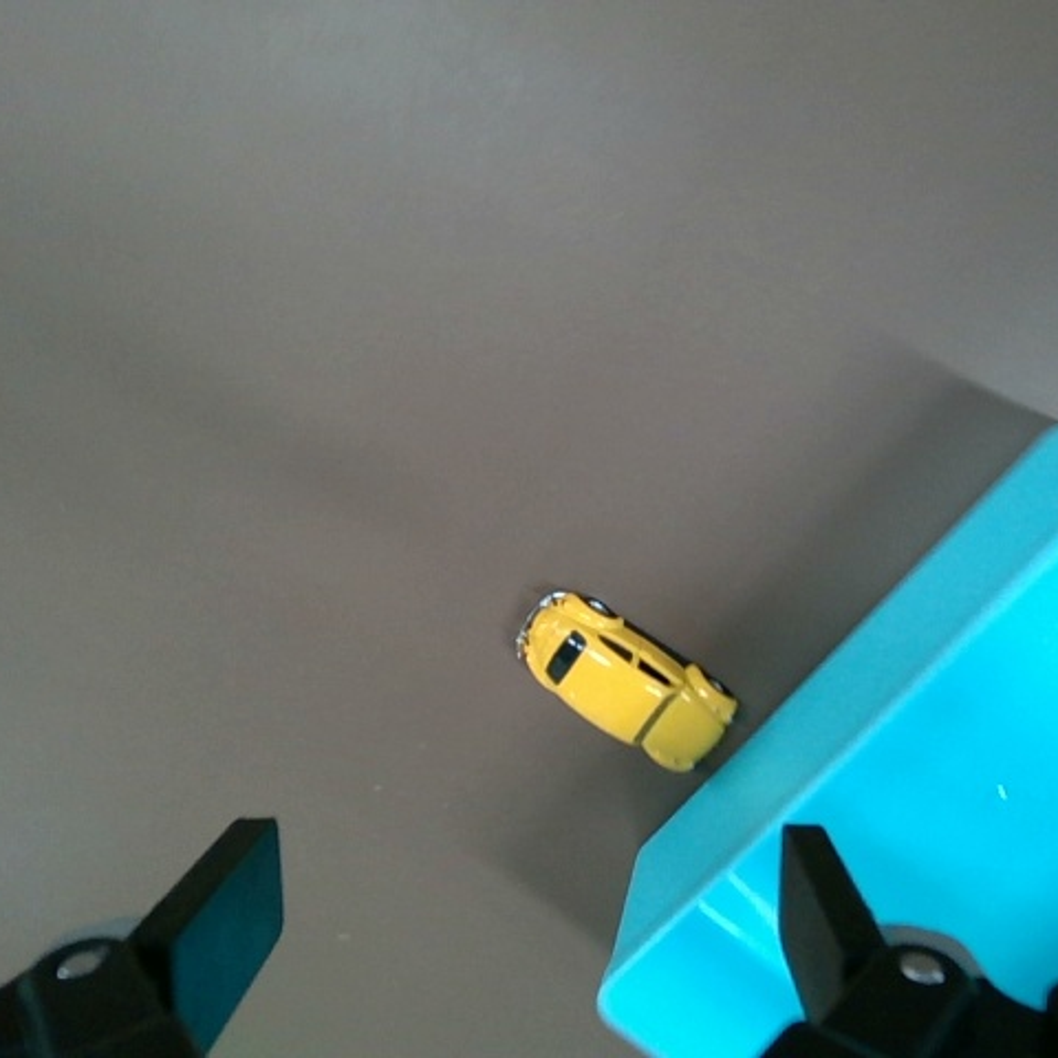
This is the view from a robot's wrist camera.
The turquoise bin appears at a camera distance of 41.4 centimeters.
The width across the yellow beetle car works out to 4.9 centimeters.
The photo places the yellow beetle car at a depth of 39.2 centimeters.
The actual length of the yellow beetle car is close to 10.9 centimeters.
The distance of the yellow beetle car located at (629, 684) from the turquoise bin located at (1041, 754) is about 20.7 centimeters.
